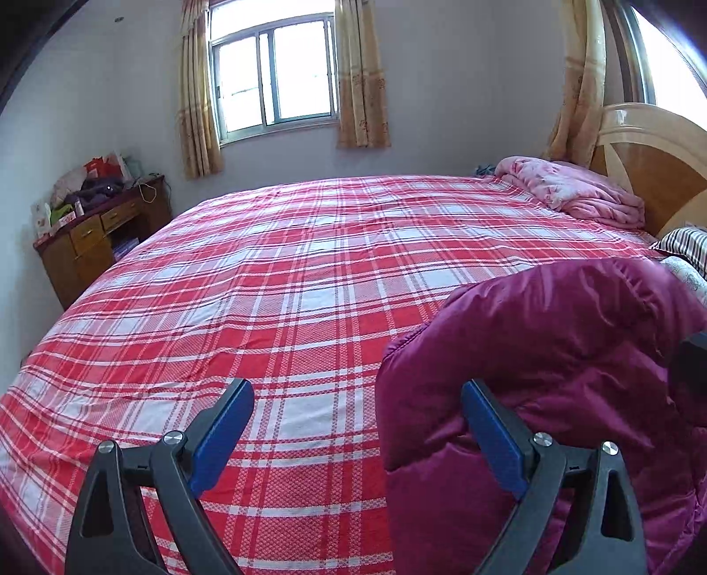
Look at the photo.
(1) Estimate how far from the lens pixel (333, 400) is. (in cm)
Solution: Approximately 22.1cm.
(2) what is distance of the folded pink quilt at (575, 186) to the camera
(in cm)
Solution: Close to 60.5cm.
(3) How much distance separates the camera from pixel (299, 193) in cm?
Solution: Approximately 92.0cm.
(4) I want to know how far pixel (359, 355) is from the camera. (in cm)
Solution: Its depth is about 26.1cm.
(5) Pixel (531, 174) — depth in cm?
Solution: It's about 78.6cm away.
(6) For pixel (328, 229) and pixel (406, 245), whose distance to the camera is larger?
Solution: Pixel (328, 229) is more distant.
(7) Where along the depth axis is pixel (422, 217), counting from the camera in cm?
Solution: It's about 58.1cm away.
